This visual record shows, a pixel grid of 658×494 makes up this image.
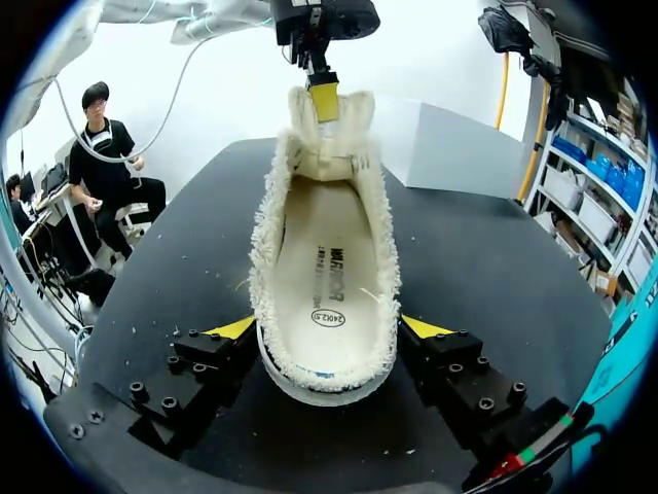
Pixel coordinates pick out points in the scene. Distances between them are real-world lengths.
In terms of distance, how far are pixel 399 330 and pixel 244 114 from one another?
1521 mm

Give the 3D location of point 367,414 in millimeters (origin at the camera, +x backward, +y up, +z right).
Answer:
(-90, -92, 20)

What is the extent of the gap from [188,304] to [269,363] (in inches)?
3.75

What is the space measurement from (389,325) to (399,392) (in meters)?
0.048

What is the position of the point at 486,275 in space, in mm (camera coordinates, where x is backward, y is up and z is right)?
(-177, -31, 158)

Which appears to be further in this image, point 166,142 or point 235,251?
point 166,142

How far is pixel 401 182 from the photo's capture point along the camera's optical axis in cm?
33.8

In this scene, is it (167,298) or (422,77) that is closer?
(167,298)

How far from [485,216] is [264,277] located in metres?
0.334

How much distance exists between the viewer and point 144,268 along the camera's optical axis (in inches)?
6.04

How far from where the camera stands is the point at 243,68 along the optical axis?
37.49 inches

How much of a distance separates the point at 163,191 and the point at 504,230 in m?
1.496

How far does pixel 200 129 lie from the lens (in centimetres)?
117.1

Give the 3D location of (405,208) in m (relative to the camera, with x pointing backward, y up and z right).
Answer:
(-0.268, 0.047, 0.097)

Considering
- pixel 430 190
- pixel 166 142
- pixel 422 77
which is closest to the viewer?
pixel 430 190

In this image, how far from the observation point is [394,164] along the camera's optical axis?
14.19 inches

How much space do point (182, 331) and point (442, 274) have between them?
21.5 centimetres

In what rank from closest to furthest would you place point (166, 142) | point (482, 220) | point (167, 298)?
point (167, 298), point (482, 220), point (166, 142)

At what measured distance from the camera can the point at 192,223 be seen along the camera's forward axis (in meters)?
0.215

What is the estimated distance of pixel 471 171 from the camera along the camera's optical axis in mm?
316

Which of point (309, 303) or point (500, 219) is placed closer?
point (309, 303)

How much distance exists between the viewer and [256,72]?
0.990 m

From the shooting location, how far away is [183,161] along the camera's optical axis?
1.294 m
